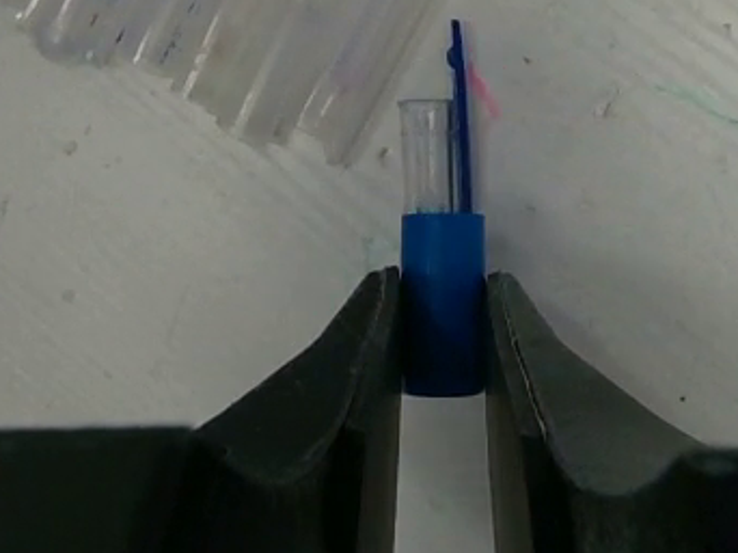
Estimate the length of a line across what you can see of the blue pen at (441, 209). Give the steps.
Real size: about 1.1 cm
Endpoints: (407, 209), (472, 209)
Size in the image = 472 - 407 = 65 px
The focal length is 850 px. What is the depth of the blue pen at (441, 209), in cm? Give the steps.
Depth = focal length * real size / size in the image = 850 * 1.1 / 65 = 14.4 cm
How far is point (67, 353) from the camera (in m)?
0.185
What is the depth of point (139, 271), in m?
0.181
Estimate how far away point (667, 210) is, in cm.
16.4
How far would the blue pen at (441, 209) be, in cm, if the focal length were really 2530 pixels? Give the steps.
Depth = focal length * real size / size in the image = 2530 * 1.1 / 65 = 42.8 cm
